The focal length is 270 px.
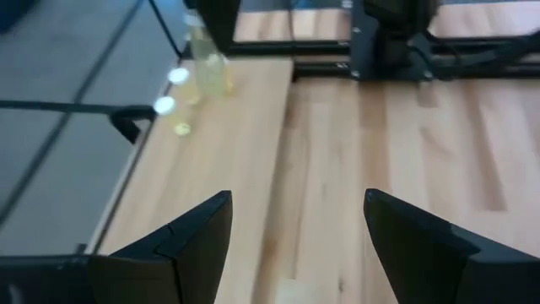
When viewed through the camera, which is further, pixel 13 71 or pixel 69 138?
pixel 13 71

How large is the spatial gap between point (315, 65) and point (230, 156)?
22.6cm

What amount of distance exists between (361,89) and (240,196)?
0.876 feet

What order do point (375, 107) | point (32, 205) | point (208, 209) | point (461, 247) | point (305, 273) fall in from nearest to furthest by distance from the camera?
point (461, 247) < point (208, 209) < point (305, 273) < point (375, 107) < point (32, 205)

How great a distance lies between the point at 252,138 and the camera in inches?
14.80

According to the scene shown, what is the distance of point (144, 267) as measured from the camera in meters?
0.048

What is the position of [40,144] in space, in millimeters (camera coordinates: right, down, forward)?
(-1438, -61, 1669)

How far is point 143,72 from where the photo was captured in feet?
6.078

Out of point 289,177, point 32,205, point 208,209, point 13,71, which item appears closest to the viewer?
point 208,209

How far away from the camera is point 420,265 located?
0.236 ft

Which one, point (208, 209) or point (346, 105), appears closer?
point (208, 209)

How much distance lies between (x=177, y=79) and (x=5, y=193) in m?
1.824

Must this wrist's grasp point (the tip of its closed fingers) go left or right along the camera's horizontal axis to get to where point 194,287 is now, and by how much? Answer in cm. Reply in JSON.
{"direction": "left", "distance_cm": 3.0}

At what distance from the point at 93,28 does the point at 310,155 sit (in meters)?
2.615

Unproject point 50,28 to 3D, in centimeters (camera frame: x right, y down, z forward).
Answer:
(-192.7, -109.4, 234.0)

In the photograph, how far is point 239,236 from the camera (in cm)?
31.2

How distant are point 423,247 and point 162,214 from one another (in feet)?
1.068

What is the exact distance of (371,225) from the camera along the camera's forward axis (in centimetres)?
9.9

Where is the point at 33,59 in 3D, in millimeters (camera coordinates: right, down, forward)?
(-1898, -754, 2142)

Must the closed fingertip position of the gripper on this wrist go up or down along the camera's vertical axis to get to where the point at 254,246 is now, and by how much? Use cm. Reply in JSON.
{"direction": "down", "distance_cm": 8.3}

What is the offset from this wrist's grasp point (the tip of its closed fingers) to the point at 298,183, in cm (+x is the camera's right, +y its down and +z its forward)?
(2.5, 2.1, 27.2)

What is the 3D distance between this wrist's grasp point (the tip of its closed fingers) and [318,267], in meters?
0.247

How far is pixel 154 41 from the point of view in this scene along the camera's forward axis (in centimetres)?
200.6

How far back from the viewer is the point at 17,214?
4.732 ft

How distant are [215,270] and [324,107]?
38.5cm

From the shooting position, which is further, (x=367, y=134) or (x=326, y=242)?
(x=367, y=134)

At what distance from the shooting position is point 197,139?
0.388m
